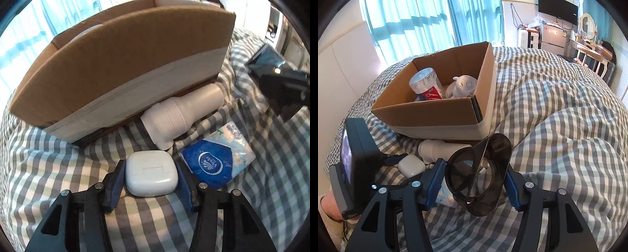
> Is the red label located at column 432, row 93 or is the spot at column 501, row 207 the farther one from the camera?
red label located at column 432, row 93
> The spot at column 427, row 87: less than 50 cm from camera?
Yes
> how about the spot at column 522, row 143, is it farther than 13 cm from the camera
Yes
> Is the gap between the camera and the white plush toy located at column 463, row 86 smaller than 40 cm?
Yes
> Check which of the spot at column 373, row 129 and the spot at column 500, row 169 is farther from the camera.
spot at column 373, row 129
> Find which of the spot at column 453, row 186 and the spot at column 413, row 74 lies farther from the camera.
spot at column 413, row 74
> Any idea how far the red label located at column 432, row 93 is from the white plush toy located at column 463, row 86? (Unit: centimeters) Number only.
7.1
